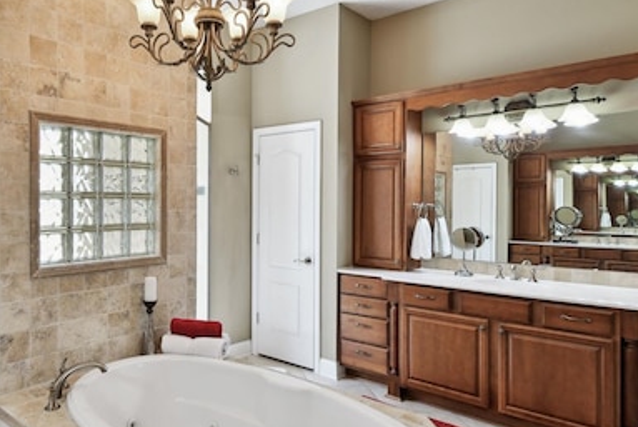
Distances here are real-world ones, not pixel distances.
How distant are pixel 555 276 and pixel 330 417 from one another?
2.20 m

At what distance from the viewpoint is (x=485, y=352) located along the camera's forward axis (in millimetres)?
3232

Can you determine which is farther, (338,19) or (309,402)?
(338,19)

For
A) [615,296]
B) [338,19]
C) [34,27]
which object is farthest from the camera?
[338,19]

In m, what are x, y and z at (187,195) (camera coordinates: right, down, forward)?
(-0.87, -0.11, 2.99)

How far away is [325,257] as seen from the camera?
3.94 m

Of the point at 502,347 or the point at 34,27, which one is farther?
the point at 502,347

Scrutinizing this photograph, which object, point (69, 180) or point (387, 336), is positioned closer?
point (69, 180)

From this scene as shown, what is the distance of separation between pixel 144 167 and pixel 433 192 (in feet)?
7.73

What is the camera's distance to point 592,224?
11.5 feet

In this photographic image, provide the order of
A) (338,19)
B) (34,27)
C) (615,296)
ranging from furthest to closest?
(338,19) > (615,296) > (34,27)

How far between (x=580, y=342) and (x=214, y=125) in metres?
2.96

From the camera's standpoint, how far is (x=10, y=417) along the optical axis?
1.87m

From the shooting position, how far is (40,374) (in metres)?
2.21

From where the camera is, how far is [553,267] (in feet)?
11.9

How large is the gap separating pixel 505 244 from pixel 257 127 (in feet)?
7.29

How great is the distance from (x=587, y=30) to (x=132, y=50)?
9.61ft

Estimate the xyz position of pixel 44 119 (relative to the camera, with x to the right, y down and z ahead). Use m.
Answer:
(-1.39, -0.48, 2.20)

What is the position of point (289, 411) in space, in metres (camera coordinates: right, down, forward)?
(-0.16, 0.93, 2.24)

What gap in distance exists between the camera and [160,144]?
280 centimetres

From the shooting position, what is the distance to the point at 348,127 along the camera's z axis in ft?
13.2

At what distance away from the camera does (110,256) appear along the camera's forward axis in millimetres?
2563

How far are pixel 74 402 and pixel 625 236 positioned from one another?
3.38 meters
